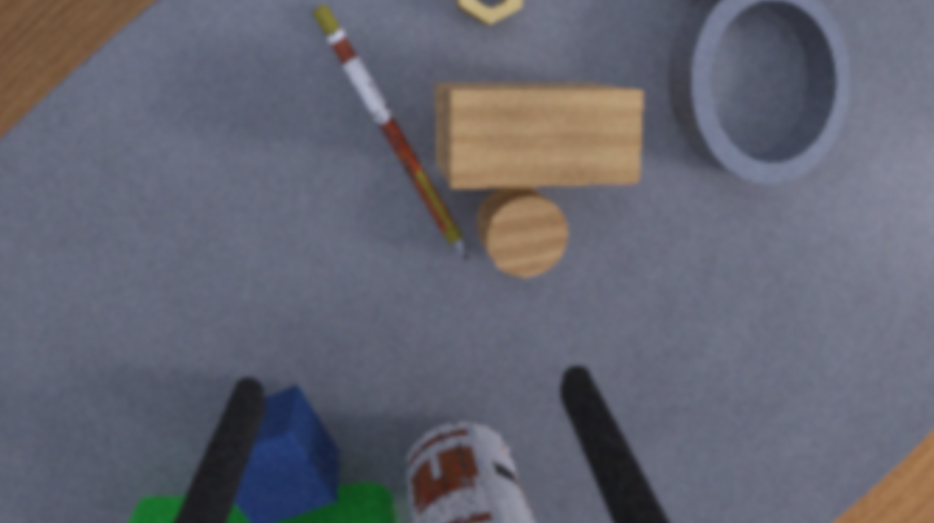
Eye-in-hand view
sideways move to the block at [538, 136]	Right: 0.046 m
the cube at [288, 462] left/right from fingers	Left: 0.051 m
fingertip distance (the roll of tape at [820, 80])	0.257 m
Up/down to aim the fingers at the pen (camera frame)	Up
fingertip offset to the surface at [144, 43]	Left: 0.116 m, up: 0.094 m, forward: 0.120 m
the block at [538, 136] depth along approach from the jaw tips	0.076 m
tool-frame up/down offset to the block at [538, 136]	Up: 0.059 m
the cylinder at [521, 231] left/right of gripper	Right
